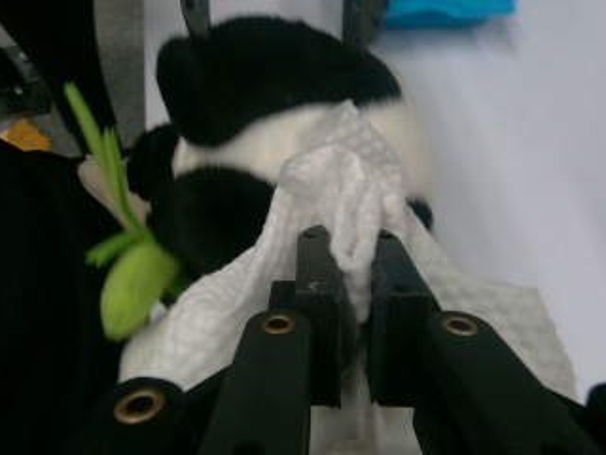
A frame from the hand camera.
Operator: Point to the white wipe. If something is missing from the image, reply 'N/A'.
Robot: column 347, row 203
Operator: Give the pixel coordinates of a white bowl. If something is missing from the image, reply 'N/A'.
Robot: N/A
